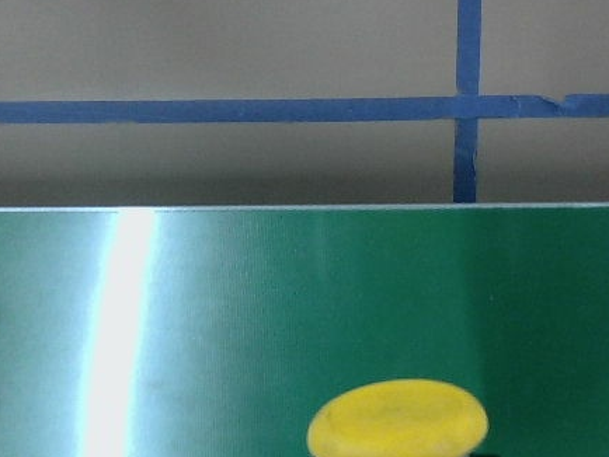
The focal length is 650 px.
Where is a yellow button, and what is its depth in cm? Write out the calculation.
Location: (397, 435)
Edges: (308, 435), (484, 435)
Apparent size = 484 - 308 = 176 px
Physical size ≈ 4.0 cm
Depth = focal length · physical size / apparent size = 650 · 4.0 / 176 = 14.8 cm
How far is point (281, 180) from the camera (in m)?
0.295
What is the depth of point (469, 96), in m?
0.285
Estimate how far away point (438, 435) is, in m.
0.143
